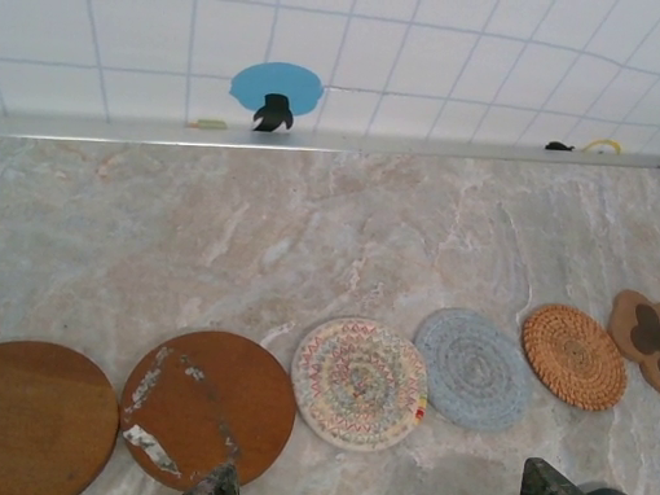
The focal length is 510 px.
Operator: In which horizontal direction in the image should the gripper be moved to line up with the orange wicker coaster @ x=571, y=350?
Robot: right
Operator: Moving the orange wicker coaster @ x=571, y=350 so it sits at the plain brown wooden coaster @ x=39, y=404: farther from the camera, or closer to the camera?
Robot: closer
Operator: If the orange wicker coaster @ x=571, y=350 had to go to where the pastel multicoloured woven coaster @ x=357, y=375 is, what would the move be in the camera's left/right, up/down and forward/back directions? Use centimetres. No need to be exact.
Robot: left 19 cm, down 1 cm, back 8 cm
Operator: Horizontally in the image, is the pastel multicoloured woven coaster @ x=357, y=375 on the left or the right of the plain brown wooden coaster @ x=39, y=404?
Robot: right
